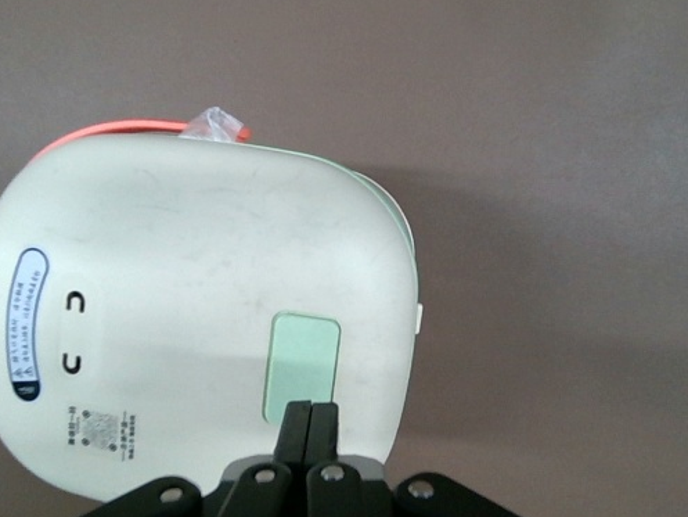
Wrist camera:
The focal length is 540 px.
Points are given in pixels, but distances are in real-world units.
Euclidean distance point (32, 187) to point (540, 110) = 29.9 cm
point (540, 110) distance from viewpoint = 35.0 cm
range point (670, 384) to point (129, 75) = 44.1 cm
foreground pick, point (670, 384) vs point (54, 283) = Point (54, 283)
